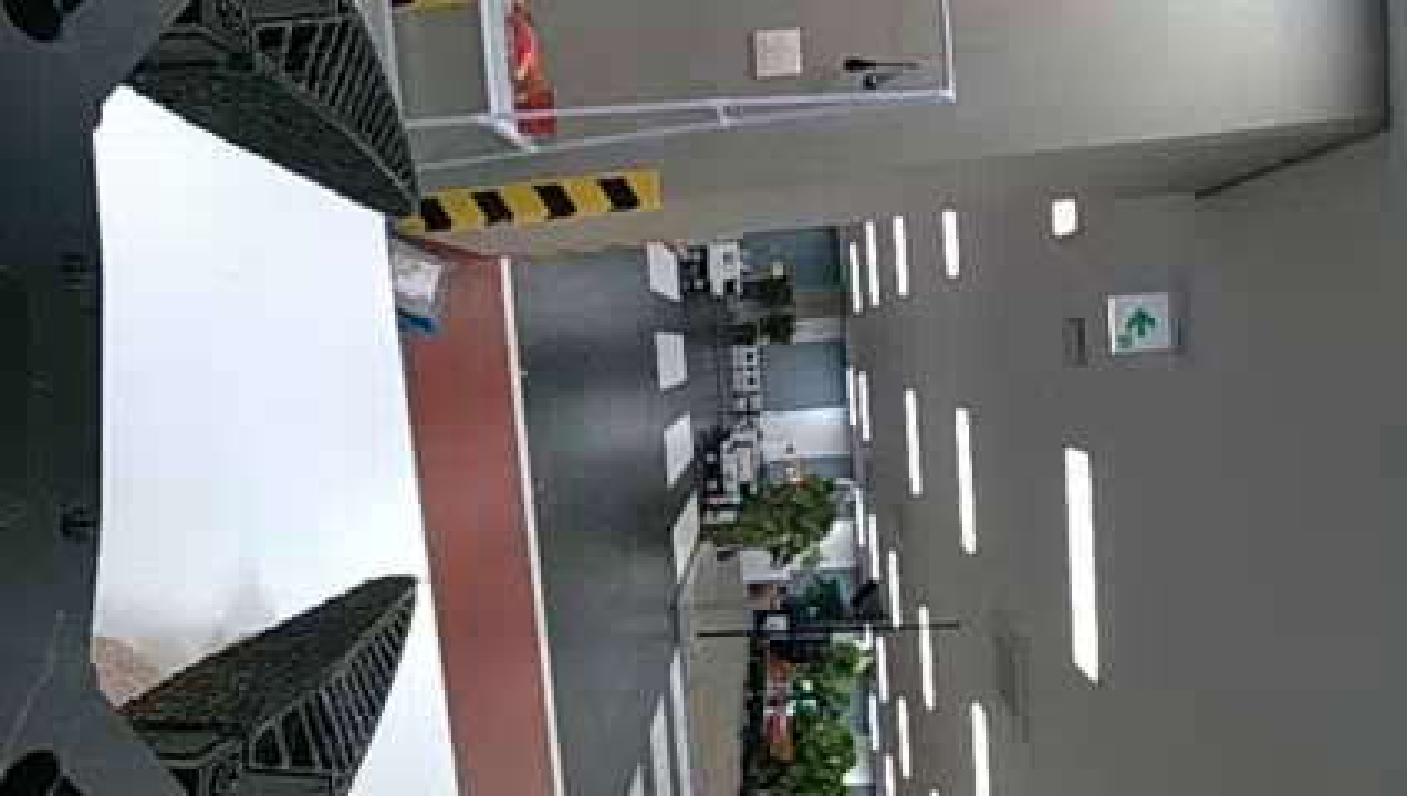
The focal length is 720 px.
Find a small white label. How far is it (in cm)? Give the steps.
Position in the image: (1139, 313)
Edges: (1110, 323), (1173, 323)
Apparent span = 1173 − 1110 = 63 px
Physical span ≈ 23.7 cm
Depth = focal length × physical span / apparent span = 720 × 23.7 / 63 = 270.9 cm
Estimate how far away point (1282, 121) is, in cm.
184.1
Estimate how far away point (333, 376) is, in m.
0.471
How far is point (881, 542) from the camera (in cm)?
850.8
